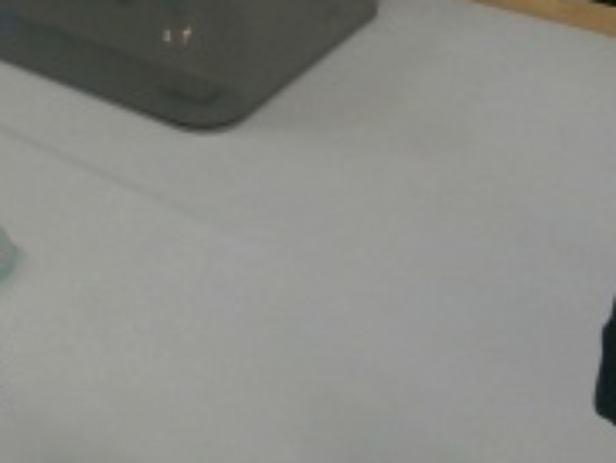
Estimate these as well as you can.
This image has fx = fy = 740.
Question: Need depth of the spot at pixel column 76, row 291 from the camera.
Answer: The depth is 21.9 cm.

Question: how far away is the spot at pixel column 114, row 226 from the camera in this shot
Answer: Looks like 24.4 cm.

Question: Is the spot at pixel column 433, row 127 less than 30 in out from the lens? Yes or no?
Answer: yes

